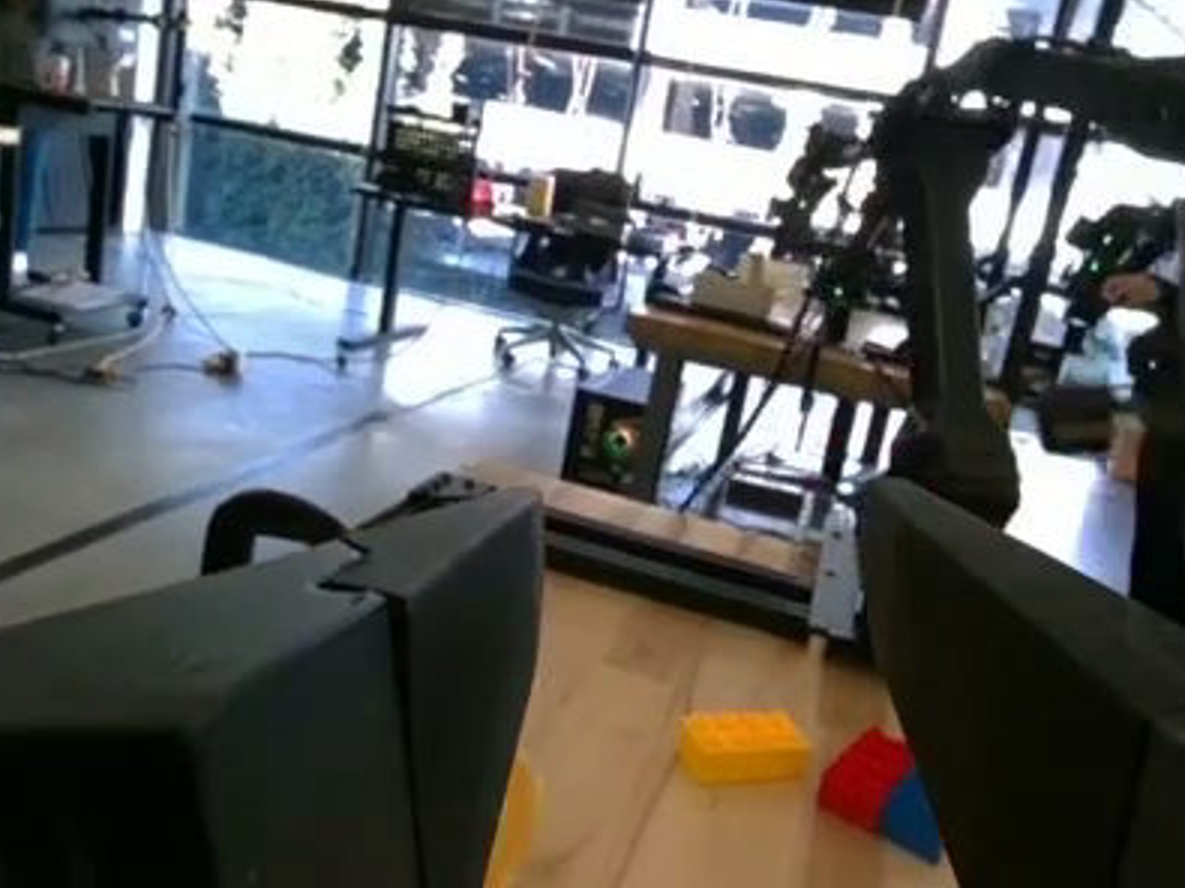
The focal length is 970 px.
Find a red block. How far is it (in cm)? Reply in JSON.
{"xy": [874, 766], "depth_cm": 50.4}
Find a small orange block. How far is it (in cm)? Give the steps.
Position in the image: (745, 748)
Opposite edges: (682, 750), (808, 742)
Span in pixels = sqrt((808 - 682)**2 + (750 - 742)**2) = 126 px
Physical span ~ 6.9 cm
Depth = focal length * physical span / span in pixels = 970 * 6.9 / 126 = 53.1 cm
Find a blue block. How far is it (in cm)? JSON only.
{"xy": [907, 826], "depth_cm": 47.4}
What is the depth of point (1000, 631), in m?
0.075
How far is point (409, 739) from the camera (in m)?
0.063
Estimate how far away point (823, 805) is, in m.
0.495
